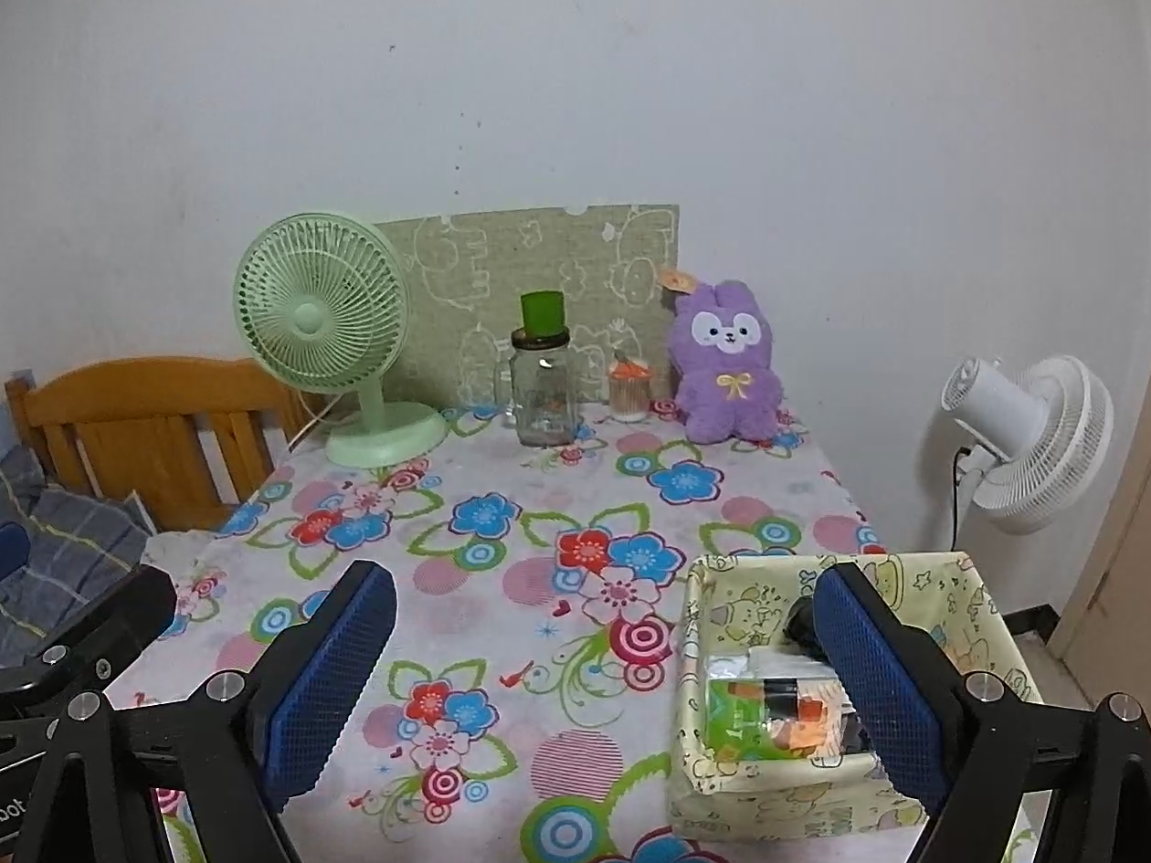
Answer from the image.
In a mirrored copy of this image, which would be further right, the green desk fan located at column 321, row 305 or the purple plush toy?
the green desk fan
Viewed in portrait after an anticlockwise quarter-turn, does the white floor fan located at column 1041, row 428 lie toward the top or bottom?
top
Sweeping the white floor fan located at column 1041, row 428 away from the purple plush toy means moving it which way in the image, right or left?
right
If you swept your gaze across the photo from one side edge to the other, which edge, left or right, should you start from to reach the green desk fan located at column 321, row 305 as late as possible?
right
